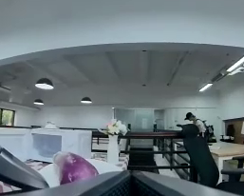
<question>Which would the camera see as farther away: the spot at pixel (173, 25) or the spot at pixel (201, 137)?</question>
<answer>spot at pixel (173, 25)</answer>
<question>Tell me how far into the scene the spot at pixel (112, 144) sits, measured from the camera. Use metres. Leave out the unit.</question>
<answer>1.11</answer>
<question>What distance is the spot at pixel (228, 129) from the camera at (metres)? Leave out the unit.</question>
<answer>4.82</answer>
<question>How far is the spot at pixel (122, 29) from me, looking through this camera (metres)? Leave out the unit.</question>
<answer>1.90</answer>
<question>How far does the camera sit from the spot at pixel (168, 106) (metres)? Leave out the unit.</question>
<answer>5.16</answer>
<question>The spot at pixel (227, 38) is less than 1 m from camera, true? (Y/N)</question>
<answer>N</answer>
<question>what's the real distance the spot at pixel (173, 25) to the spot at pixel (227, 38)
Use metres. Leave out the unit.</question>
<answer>0.80</answer>
